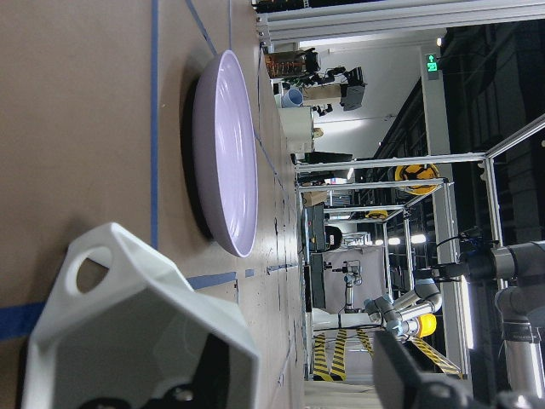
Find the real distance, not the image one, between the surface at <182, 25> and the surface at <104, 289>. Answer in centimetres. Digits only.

24.8

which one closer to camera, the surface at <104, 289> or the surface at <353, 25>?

surface at <104, 289>

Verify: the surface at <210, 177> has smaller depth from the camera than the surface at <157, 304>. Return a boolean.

false

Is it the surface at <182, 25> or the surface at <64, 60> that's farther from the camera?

surface at <182, 25>

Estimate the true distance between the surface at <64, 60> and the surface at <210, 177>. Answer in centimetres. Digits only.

14.6

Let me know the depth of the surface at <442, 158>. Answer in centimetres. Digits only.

198.4

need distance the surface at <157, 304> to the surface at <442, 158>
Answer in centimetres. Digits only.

206.4

